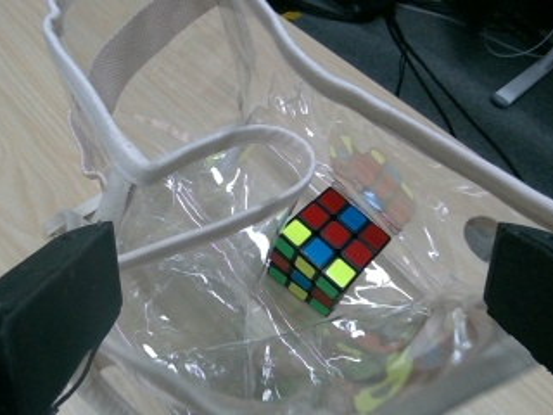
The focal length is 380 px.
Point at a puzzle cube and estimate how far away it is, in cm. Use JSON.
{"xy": [330, 242], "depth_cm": 24.0}
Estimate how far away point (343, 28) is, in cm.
156.3
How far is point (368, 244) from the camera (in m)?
0.243
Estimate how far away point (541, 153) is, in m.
1.341
